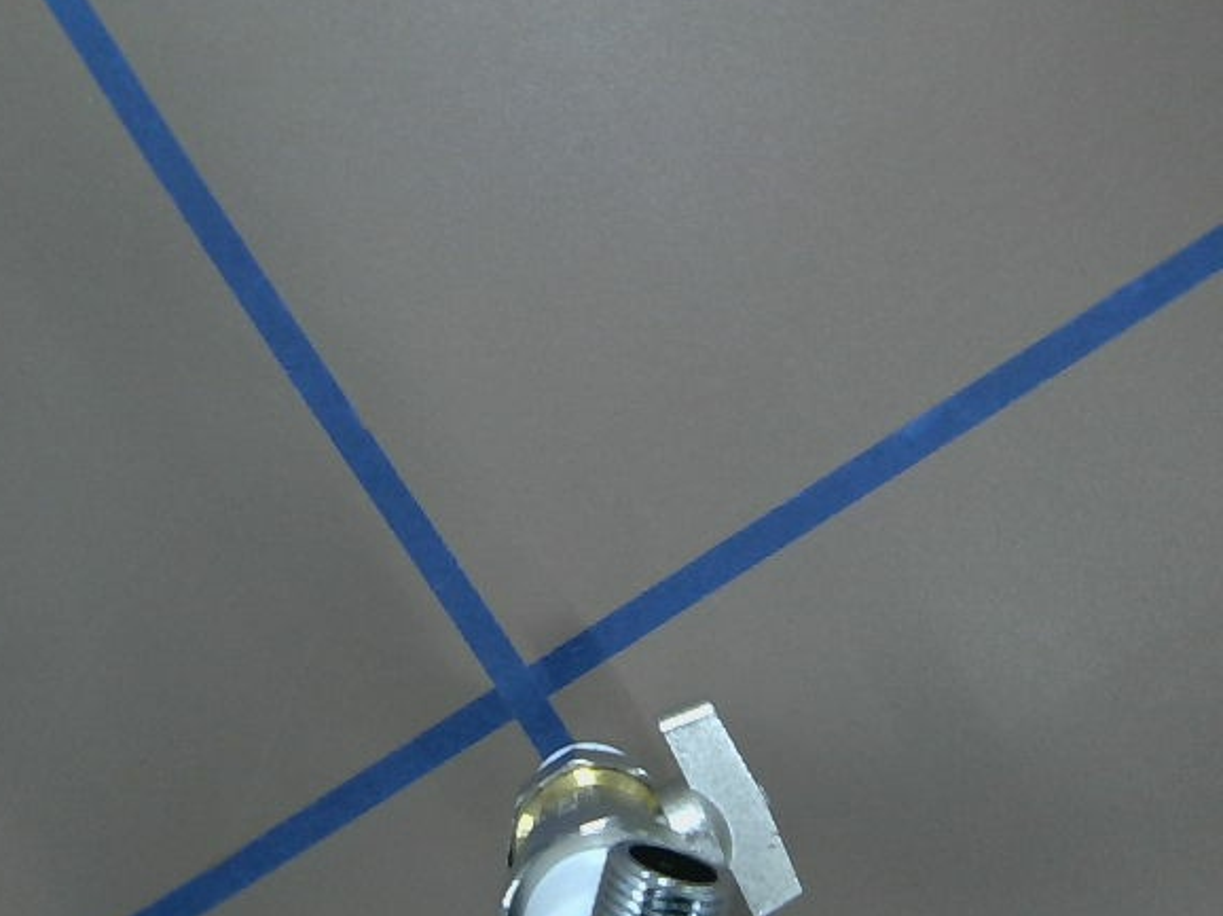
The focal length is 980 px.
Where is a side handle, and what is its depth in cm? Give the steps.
Position in the image: (735, 843)
Edge pixels: (687, 710), (784, 905)
Size in pixels = sqrt((784 - 687)**2 + (905 - 710)**2) = 218 px
Physical size ~ 4.6 cm
Distance from the camera = focal length * physical size / size in pixels = 980 * 4.6 / 218 = 20.7 cm
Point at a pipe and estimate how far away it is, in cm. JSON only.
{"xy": [671, 906], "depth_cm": 14.6}
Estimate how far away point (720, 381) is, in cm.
25.8
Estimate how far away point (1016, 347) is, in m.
0.254
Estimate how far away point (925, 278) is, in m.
0.254
